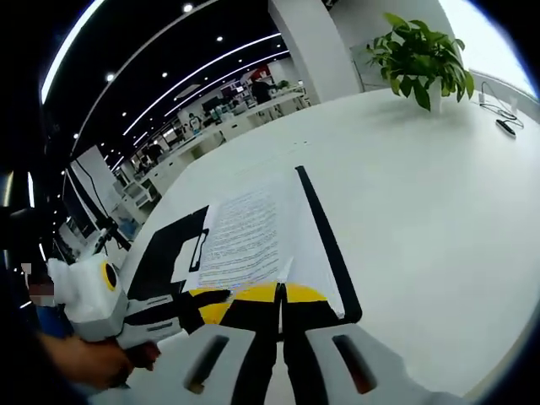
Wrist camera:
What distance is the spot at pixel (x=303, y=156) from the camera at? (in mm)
417 mm
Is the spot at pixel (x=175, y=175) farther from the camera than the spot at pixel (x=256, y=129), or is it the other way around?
the spot at pixel (x=175, y=175)
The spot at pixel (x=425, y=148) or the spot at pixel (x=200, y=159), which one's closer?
the spot at pixel (x=425, y=148)
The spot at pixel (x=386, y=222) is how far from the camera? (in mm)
190 mm
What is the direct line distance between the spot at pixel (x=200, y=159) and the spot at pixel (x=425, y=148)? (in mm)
1120 mm
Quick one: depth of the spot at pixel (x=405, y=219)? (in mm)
179 mm
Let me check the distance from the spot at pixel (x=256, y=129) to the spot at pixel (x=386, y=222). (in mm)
922 mm
